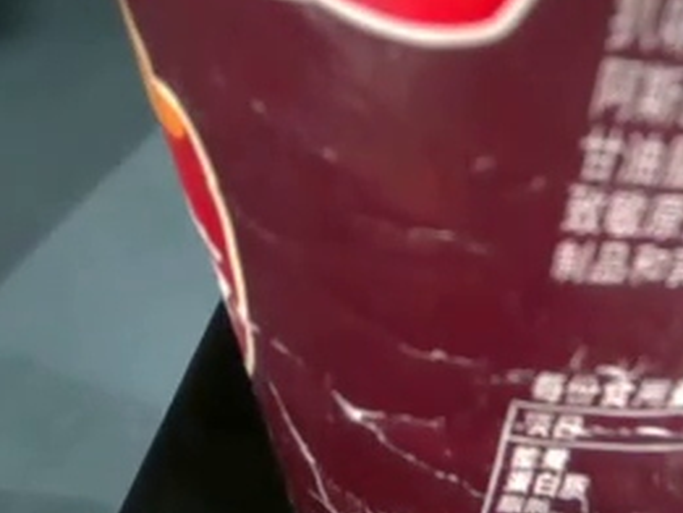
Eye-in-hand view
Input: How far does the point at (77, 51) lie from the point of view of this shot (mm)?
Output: 436
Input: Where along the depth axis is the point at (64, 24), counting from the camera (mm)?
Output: 447
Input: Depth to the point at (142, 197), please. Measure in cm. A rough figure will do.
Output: 38
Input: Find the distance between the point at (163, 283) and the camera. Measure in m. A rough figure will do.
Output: 0.36
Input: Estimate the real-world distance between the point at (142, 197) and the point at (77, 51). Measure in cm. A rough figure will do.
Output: 10
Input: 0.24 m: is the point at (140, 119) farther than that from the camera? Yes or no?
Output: yes
